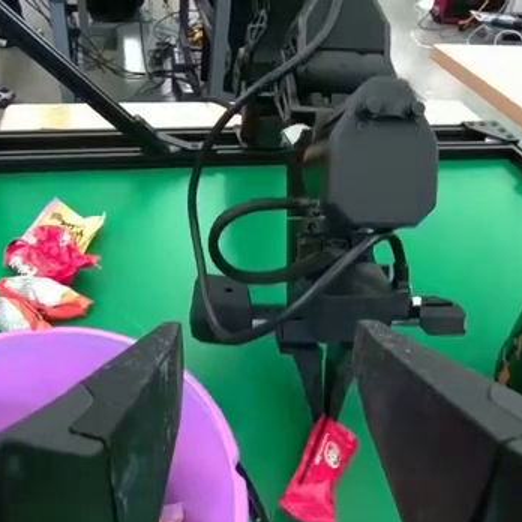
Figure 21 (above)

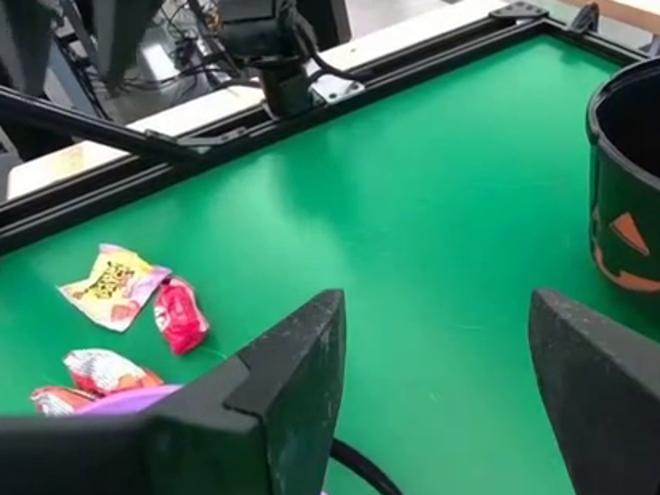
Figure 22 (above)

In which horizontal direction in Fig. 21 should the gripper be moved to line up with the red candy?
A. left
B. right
A
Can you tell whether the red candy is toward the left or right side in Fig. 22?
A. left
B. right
A
